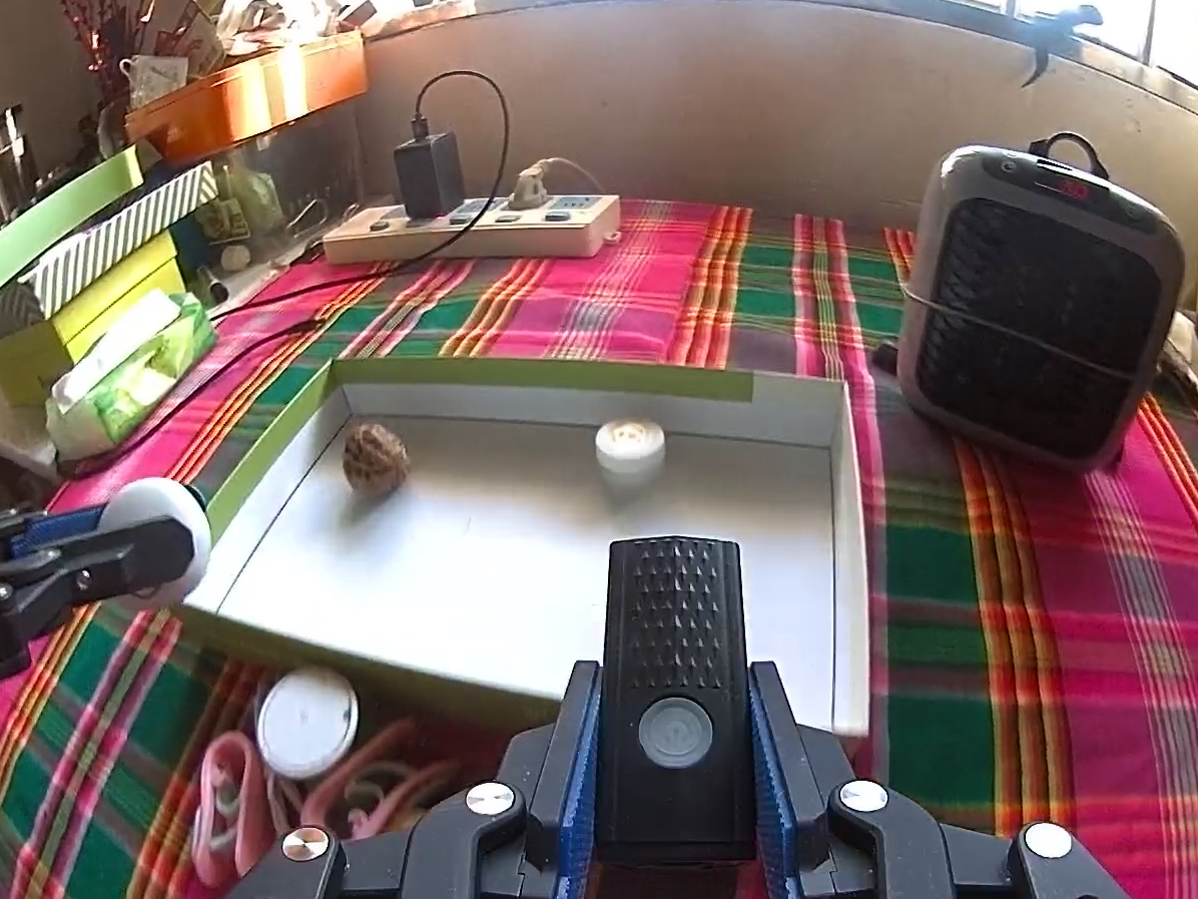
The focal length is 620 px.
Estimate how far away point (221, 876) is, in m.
0.13
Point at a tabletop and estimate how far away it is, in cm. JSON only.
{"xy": [1122, 654], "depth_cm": 18.5}
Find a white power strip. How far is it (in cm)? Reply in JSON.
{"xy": [537, 239], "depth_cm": 40.0}
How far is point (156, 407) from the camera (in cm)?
31.2
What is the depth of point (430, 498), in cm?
24.3
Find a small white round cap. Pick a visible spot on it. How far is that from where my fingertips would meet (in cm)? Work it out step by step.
Where the fingertips would meet: pixel (671, 696), depth ≈ 12.9 cm
Small white round cap: pixel (628, 443), depth ≈ 23.3 cm
Ahead = object depth - fingertip depth = 23.3 - 12.9 = 10.4 cm
Right of the fingertips ≈ -1.6 cm
Down from the fingertips ≈ -6.8 cm
Distance = √(ahead² + right² + down²) = √(10.4² + (-1.6)² + (-6.8)²) = 12.5 cm
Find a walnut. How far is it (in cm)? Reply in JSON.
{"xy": [374, 456], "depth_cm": 22.6}
